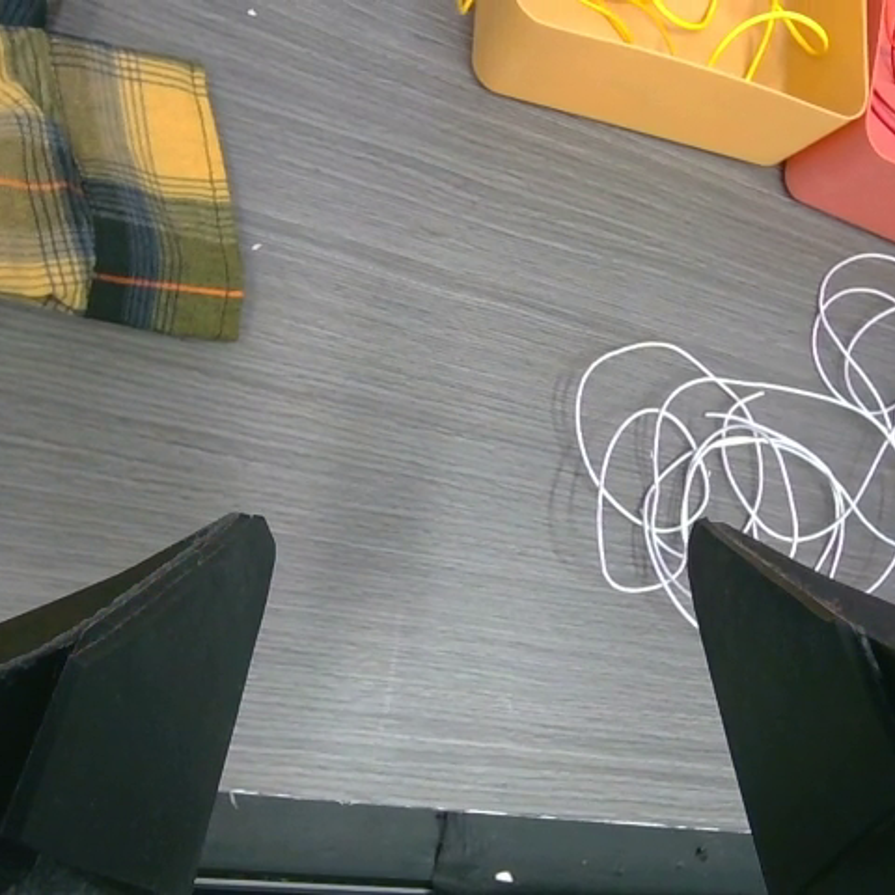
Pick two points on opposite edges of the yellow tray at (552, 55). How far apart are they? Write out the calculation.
Physical span ~ 18.3 cm
Edge pixels: (481, 82), (867, 82)
Span in pixels = 867 - 481 = 386 px
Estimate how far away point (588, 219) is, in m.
0.354
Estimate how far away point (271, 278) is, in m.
0.302
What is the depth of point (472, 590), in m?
0.323
